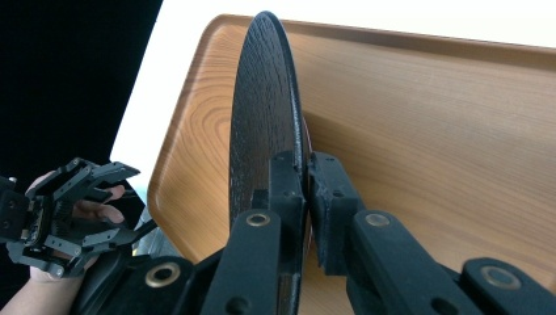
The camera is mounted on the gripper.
[request] Of the point at (x=63, y=255) and the point at (x=240, y=243), which sits deeper in the scene? Tell me briefly.
[reply] The point at (x=63, y=255) sits farther back.
[request] closest to cam between the point at (x=337, y=299) and the point at (x=38, y=114)? Tell me briefly.
[reply] The closer one is the point at (x=337, y=299).
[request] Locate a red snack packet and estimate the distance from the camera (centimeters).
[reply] The camera can't see the red snack packet from here.
